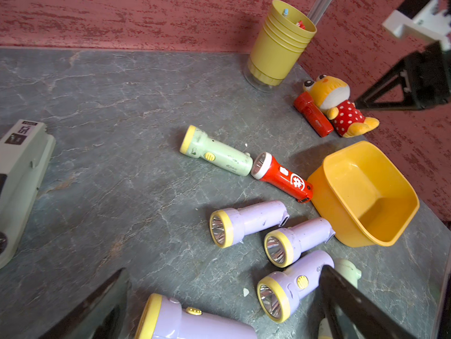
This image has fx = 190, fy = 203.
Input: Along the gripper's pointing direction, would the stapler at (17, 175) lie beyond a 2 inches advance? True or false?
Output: true
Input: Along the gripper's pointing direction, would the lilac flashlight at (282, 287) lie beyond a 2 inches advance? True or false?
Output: true
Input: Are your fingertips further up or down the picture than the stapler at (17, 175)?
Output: down
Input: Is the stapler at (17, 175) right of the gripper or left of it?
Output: left
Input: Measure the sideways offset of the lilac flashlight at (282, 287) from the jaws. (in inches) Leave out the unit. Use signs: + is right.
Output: 2.6
